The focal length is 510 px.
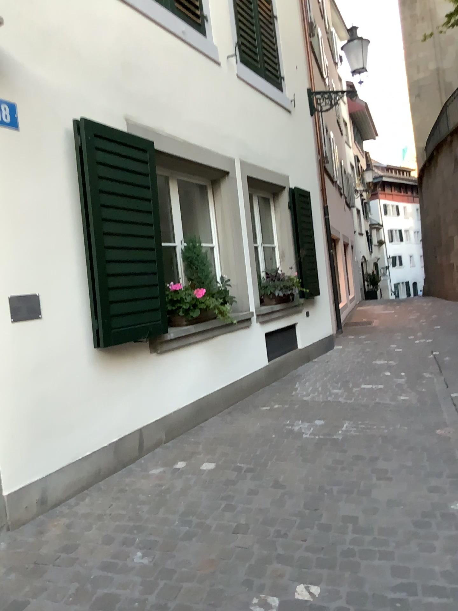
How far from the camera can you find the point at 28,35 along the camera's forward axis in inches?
121

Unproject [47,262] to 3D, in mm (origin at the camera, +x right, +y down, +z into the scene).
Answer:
(-1089, -219, 3068)

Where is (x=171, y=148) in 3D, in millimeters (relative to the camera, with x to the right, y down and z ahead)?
(-494, -1325, 4461)

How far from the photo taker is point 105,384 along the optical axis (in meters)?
3.47

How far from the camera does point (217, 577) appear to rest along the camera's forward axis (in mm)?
2186

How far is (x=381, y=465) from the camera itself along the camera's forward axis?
3232mm

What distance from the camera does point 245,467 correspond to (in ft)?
10.9

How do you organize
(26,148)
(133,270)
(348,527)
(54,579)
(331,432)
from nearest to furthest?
(54,579)
(348,527)
(26,148)
(133,270)
(331,432)

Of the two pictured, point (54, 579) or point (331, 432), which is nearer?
point (54, 579)

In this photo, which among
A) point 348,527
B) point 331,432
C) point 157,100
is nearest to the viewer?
point 348,527

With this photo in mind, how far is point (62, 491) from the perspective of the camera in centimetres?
303

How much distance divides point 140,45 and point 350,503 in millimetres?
3680

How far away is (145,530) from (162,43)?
12.6 feet

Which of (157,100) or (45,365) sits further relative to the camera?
(157,100)

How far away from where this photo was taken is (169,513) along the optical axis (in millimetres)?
2768

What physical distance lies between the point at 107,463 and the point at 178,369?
111cm

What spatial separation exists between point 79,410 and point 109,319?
62cm

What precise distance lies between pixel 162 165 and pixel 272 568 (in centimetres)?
352

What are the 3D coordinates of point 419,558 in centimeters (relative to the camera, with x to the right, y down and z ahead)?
(85, 115, 224)

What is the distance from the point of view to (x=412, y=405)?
4.40 metres

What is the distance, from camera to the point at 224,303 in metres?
4.89

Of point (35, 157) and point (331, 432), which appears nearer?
point (35, 157)

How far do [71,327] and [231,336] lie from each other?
204cm
